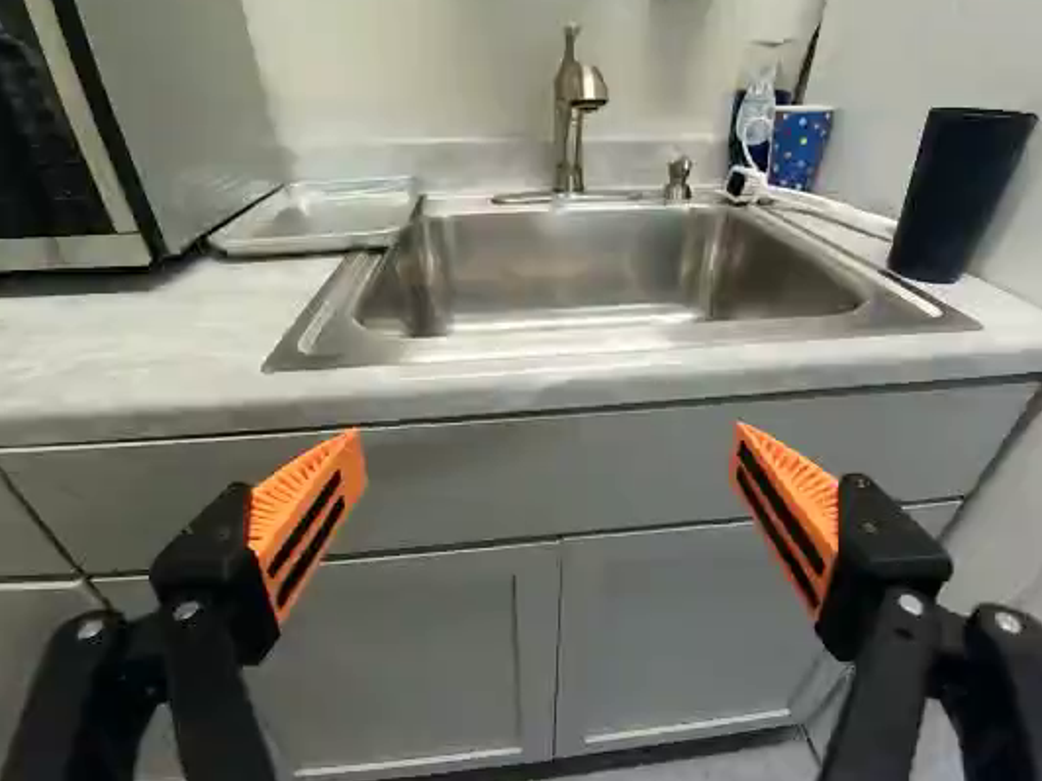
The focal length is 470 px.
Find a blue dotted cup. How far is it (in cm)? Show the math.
Pixel: (800, 147)
Opposite edges: (773, 142), (823, 150)
Span in the image = √((823 − 773)² + (150 − 142)²) = 51 px
Physical span ≈ 7.9 cm
Depth = focal length × physical span ÷ span in the image = 470 × 7.9 ÷ 51 = 72.8 cm
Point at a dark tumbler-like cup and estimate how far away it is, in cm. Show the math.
Pixel: (954, 200)
Opposite edges: (935, 282), (984, 111)
Span in the image = √((984 − 935)² + (282 − 111)²) = 178 px
Physical span ≈ 17.0 cm
Depth = focal length × physical span ÷ span in the image = 470 × 17.0 ÷ 178 = 44.9 cm
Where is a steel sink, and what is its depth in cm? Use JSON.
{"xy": [574, 267], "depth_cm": 80.8}
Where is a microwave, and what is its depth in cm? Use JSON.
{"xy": [169, 81], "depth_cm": 50.6}
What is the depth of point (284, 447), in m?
0.37
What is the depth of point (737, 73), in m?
0.84
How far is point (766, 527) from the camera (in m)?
0.15
